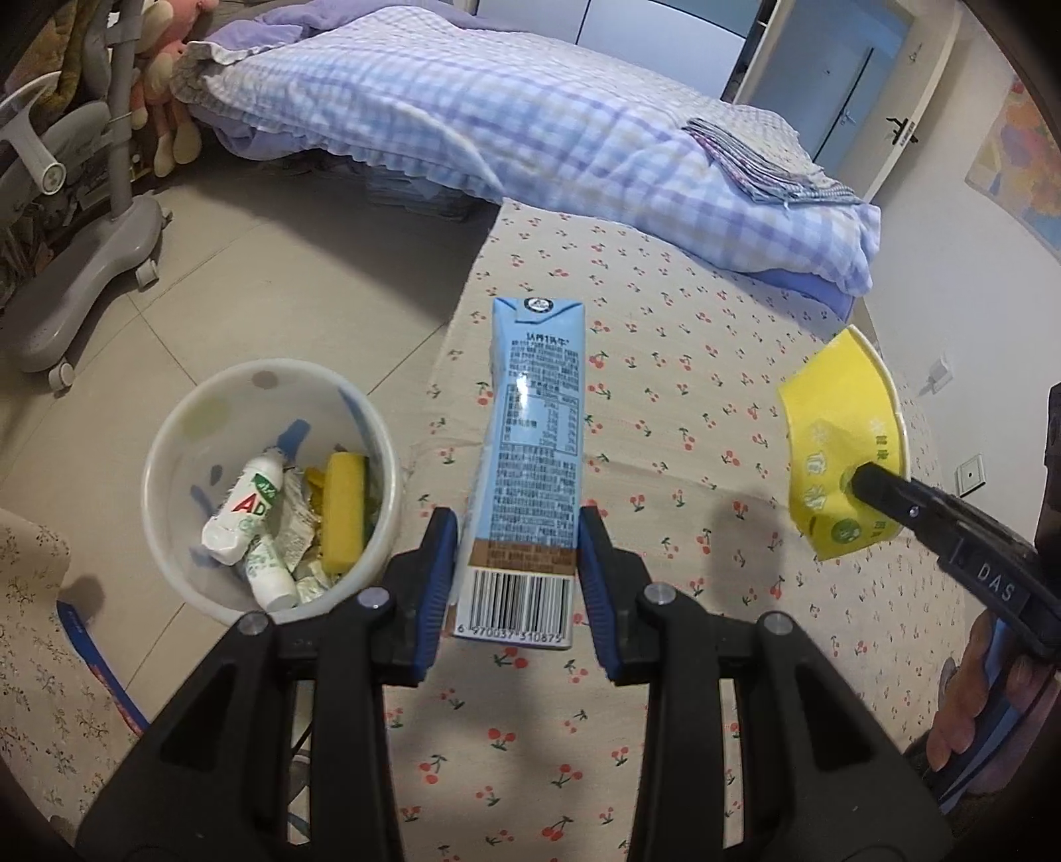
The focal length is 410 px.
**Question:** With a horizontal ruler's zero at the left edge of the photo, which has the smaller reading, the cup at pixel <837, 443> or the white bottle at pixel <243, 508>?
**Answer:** The white bottle.

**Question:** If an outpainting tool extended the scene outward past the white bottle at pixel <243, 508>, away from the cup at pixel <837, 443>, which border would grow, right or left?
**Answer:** Left.

